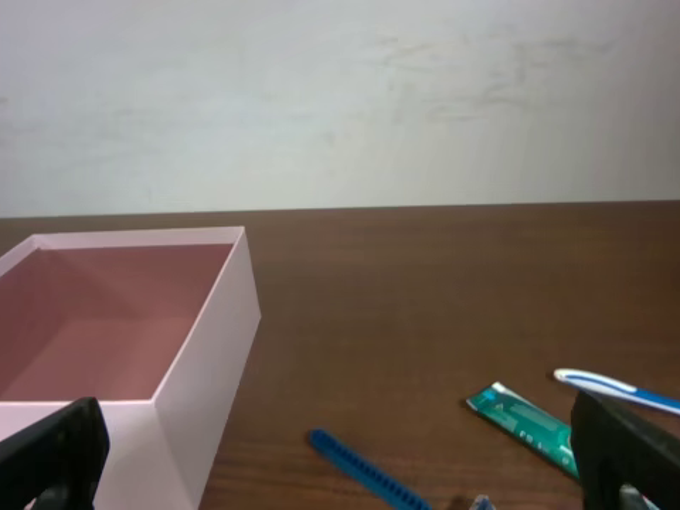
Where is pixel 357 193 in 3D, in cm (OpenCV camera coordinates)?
(2.3, -8.4, 63.0)

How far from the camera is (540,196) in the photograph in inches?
23.95

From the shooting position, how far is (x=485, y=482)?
26.6 centimetres

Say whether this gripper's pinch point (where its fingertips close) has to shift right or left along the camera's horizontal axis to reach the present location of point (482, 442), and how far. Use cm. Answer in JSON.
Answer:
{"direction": "right", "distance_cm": 9.2}

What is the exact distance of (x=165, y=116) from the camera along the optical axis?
602 mm

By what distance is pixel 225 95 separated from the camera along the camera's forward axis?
58.1cm

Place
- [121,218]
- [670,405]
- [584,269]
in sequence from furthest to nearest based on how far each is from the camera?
1. [121,218]
2. [584,269]
3. [670,405]

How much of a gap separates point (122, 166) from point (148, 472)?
517 millimetres

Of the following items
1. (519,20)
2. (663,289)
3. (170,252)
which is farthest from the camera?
(519,20)

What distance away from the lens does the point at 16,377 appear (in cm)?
36.9

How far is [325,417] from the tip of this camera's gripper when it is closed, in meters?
0.235

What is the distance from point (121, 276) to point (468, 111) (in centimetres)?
43.3

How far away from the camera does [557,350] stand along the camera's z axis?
1.185 ft

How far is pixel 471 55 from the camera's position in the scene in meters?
0.533

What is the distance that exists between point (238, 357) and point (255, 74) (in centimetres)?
37.0

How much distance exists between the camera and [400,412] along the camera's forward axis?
31.5 cm

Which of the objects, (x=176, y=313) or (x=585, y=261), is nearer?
(x=176, y=313)

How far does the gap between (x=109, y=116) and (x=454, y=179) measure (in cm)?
47.0

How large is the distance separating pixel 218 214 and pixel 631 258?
506mm

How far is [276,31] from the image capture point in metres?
0.539

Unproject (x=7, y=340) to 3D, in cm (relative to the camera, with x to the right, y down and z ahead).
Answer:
(-27.1, 7.0, 36.3)

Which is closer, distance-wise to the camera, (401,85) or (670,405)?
(670,405)

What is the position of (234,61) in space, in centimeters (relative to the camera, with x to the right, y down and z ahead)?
(-13.1, -23.9, 56.0)

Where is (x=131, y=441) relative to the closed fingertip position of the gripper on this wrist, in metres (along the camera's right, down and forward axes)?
(-0.101, 0.058, 0.130)

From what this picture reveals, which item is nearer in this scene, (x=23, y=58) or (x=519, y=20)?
(x=519, y=20)

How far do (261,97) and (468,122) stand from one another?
0.854 ft

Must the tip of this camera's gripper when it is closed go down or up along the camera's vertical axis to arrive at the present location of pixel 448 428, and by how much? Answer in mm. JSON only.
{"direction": "down", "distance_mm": 79}
